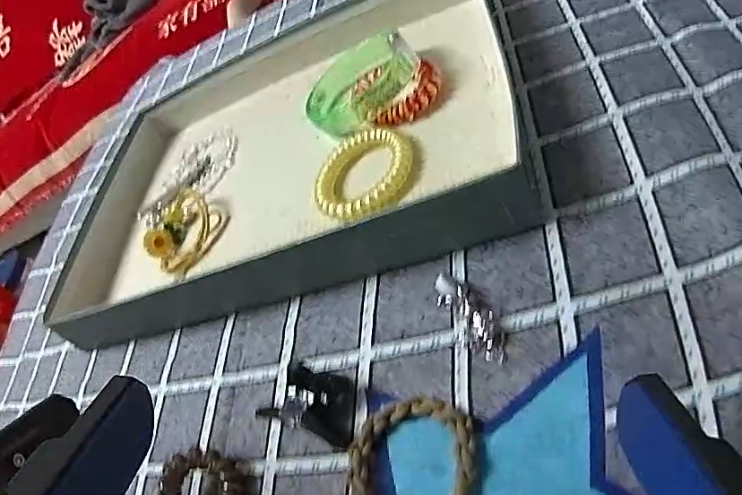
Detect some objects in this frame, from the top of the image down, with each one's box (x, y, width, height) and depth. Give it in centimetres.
orange coil hair tie: [353, 58, 89, 69], 28.4 cm
yellow coil hair tie: [315, 126, 100, 96], 27.2 cm
yellow hair tie: [142, 187, 87, 91], 33.0 cm
silver hair clip: [436, 274, 71, 88], 19.6 cm
black hair clip: [256, 361, 101, 91], 19.4 cm

